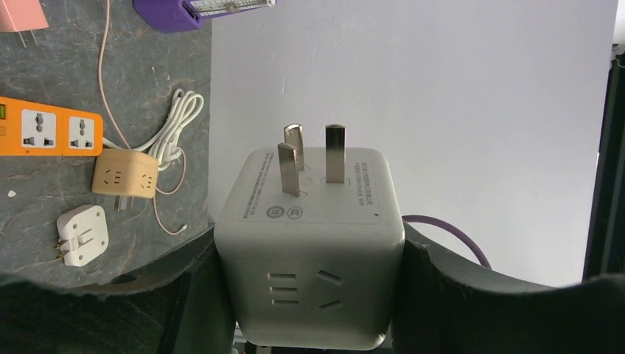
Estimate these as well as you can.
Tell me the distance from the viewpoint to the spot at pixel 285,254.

9.6cm

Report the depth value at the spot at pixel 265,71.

78.4cm

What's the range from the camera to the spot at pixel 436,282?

7.8cm

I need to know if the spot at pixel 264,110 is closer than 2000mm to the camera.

Yep

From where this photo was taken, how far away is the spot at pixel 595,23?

72.8cm

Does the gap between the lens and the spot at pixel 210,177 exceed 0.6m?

Yep

